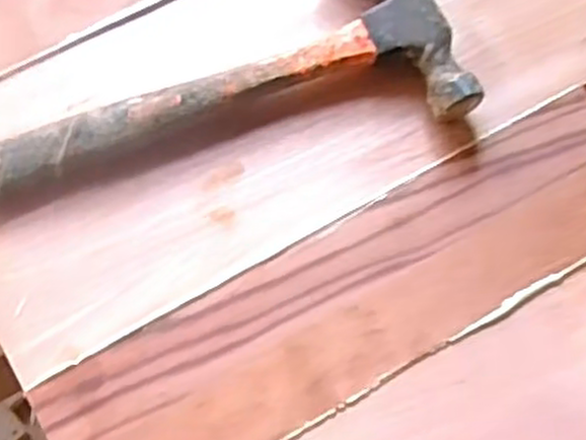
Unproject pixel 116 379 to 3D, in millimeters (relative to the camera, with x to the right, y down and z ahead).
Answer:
(-95, 86, 412)

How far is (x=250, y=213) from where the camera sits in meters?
0.454

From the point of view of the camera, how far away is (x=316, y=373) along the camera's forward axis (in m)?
0.425

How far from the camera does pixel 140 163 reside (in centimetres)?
44.8

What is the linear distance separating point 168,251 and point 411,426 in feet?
0.536

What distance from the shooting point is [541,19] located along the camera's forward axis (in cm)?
52.4

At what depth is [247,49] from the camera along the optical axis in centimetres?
49.9

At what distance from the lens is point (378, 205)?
18.31 inches

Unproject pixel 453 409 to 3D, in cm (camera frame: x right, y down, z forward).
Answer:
(8.6, 10.2, 42.7)

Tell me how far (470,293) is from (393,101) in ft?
0.404

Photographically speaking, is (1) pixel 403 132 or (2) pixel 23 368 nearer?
(2) pixel 23 368

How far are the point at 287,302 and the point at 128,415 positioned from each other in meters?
0.106

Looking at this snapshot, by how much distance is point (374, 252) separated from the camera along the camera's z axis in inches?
17.85

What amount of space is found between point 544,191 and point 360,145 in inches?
4.42

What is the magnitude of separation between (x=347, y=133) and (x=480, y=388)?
0.540 feet

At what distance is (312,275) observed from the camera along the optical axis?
0.445 m

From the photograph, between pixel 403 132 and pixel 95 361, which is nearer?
pixel 95 361

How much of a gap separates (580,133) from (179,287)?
10.20 inches

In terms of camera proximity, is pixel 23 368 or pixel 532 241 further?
pixel 532 241

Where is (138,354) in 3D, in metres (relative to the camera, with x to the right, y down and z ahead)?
(-0.084, 0.073, 0.420)

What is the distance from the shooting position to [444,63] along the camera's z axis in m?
0.475
